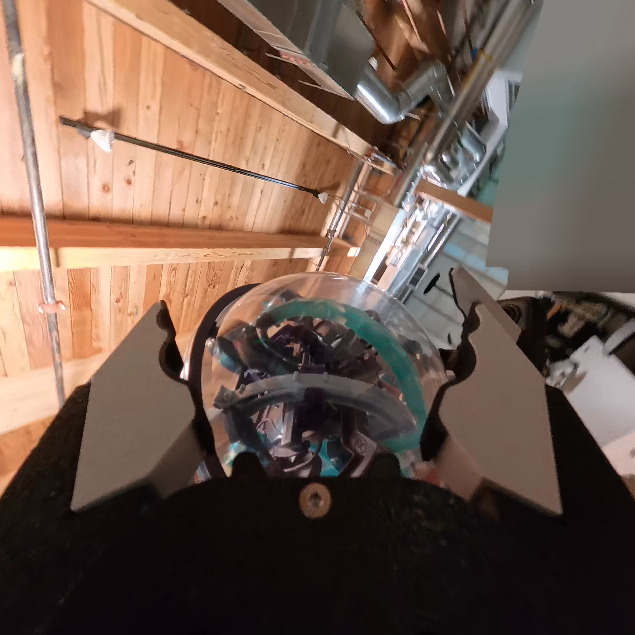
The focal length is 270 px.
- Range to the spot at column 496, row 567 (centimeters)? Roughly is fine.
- 4 cm
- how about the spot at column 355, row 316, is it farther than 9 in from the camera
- no
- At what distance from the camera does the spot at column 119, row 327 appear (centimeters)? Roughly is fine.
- 243 cm
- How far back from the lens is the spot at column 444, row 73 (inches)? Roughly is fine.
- 99 in
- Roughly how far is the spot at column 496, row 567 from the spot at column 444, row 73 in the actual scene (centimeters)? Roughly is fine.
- 359 cm
